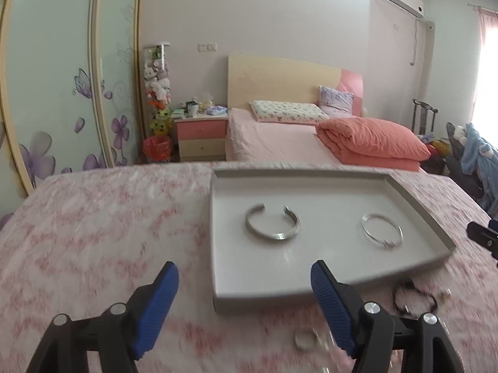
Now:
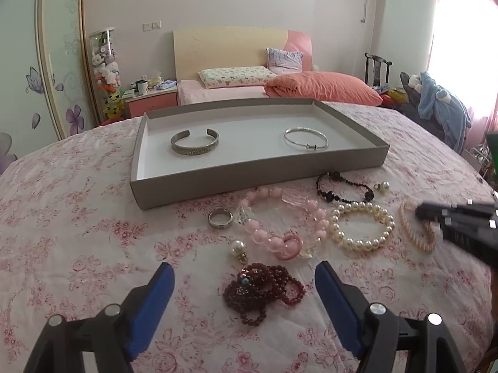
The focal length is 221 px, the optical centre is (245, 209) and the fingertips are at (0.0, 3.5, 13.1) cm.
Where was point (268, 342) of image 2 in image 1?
out of view
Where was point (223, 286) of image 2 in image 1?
out of view
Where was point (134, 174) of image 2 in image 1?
[212, 275]
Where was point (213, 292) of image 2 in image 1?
out of view
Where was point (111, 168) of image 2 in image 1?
[172, 239]
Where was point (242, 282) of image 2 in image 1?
out of view
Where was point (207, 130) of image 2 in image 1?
[285, 208]
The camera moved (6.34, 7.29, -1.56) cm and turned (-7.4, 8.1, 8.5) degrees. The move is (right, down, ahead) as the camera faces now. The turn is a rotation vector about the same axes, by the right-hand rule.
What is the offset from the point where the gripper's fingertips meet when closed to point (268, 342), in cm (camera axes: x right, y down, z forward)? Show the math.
Same point in image 1: out of view, so can't triangulate
Depth ≈ 12.0 cm
Right of the camera ≈ 1.4 cm
Down from the camera ≈ 8.3 cm
From the fingertips = (right, down, depth) - fingertips = (1.4, 8.3, 12.0) - (0.0, 3.5, 13.1) = (1.4, 4.8, -1.1) cm
If I closed now, would that point be between the fingertips? no
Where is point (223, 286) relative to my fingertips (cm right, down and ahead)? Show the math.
Same point in image 1: out of view, so can't triangulate
Depth ≈ 14.8 cm
Right of the camera ≈ -1.6 cm
Down from the camera ≈ 5.4 cm
From the fingertips = (right, down, depth) - fingertips = (-1.6, 5.4, 14.8) - (0.0, 3.5, 13.1) = (-1.6, 1.9, 1.7) cm
If I closed now, would that point be between the fingertips? no
